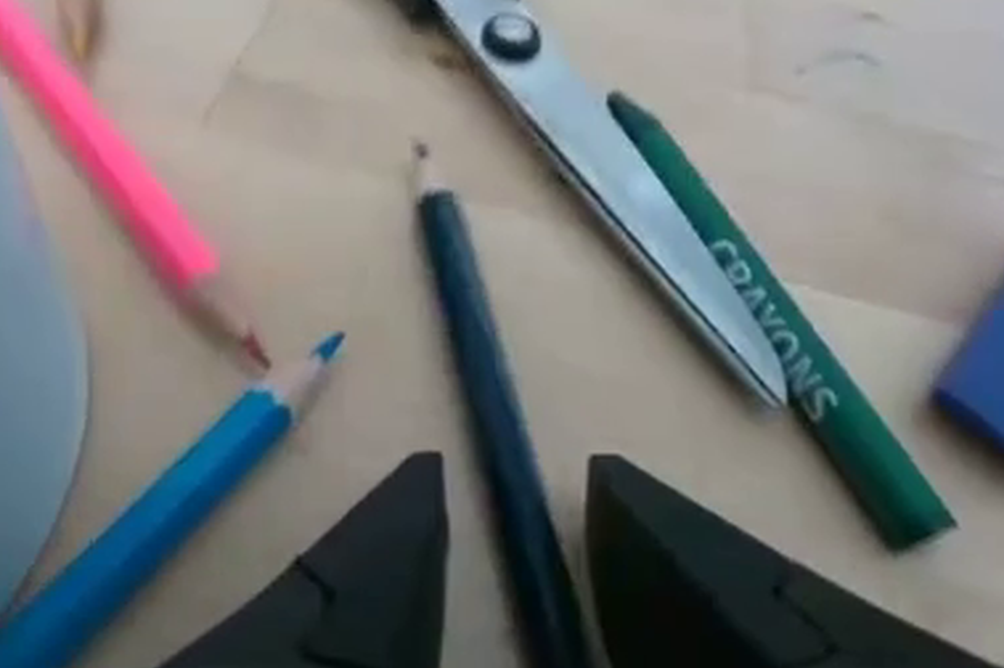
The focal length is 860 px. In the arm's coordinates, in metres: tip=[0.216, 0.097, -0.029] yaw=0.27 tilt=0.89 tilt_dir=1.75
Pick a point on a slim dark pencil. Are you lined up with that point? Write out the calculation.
Slim dark pencil: at (486, 383)
Where the gripper would land if lowered straight down: (517, 503)
Error right in the image ~ -0.004 m
Error up in the image ~ 0.017 m
Image right, in the arm's axes = (cos(yaw), sin(yaw)) = (cos(0.27), sin(0.27)) = (0.964, 0.267)
Image up, in the arm's axes = (-sin(yaw), cos(yaw)) = (-0.267, 0.964)
Move = error right * image right + error up * image up = -0.004 * (0.964, 0.267) + 0.017 * (-0.267, 0.964) = (-0.008, 0.015) m
Goal = tip + move = (0.216, 0.097) + (-0.008, 0.015) = (0.208, 0.112) m
Distance to move = sqrt((-0.008)**2 + 0.015**2) = 0.017 m
Lined up (within 0.02 m)? 0.017 < 0.02, so yes
